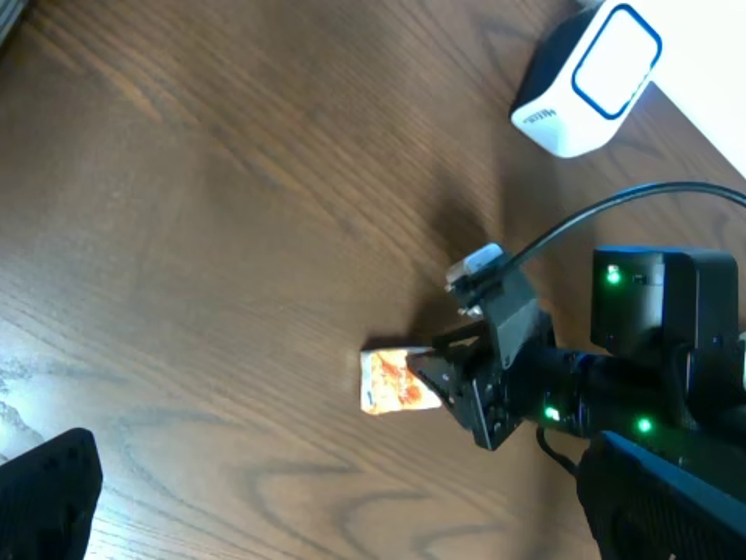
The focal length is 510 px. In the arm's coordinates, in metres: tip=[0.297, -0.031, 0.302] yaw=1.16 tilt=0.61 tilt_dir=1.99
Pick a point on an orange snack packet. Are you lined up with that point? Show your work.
Orange snack packet: at (392, 389)
Where the gripper would land if lowered vertically: (156, 315)
Error right in the picture ≈ 0.193 m
Error up in the picture ≈ -0.067 m
Picture right, in the arm's axes = (cos(yaw), sin(yaw)) = (cos(1.16), sin(1.16)) = (0.399, 0.917)
Picture up, in the arm's axes = (-sin(yaw), cos(yaw)) = (-0.917, 0.399)
Move = error right × picture right + error up × picture up = 0.193 × (0.399, 0.917) + (-0.067) × (-0.917, 0.399) = (0.138, 0.150) m
Goal = tip + move = (0.297, -0.031) + (0.138, 0.150) = (0.435, 0.119) m
Distance to move = √(0.138² + 0.150²) = 0.204 m
Lined up (within 0.02 m)? 0.204 ≥ 0.02, so no
